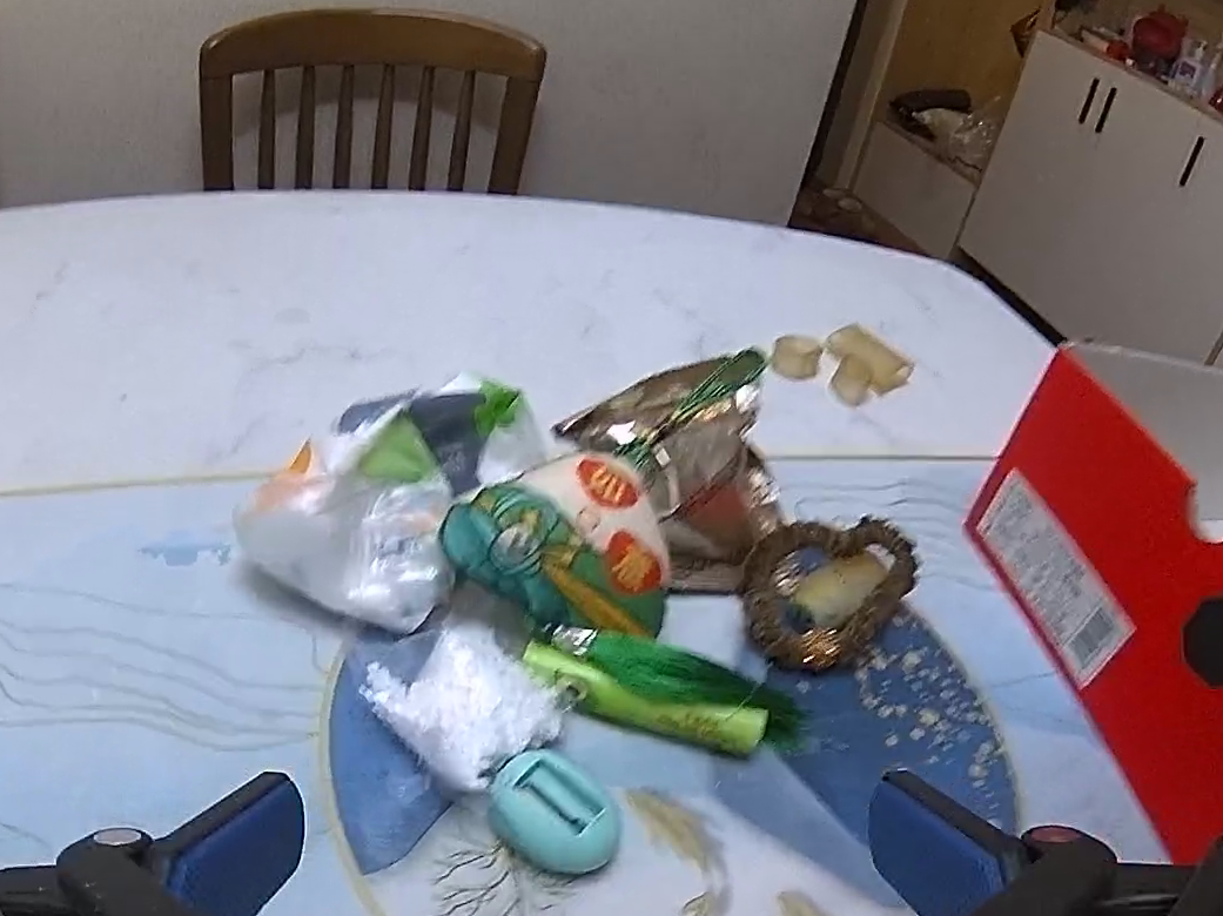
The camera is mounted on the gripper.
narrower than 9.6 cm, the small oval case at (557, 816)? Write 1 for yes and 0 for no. 1
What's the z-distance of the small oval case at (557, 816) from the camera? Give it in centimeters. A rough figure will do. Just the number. 23
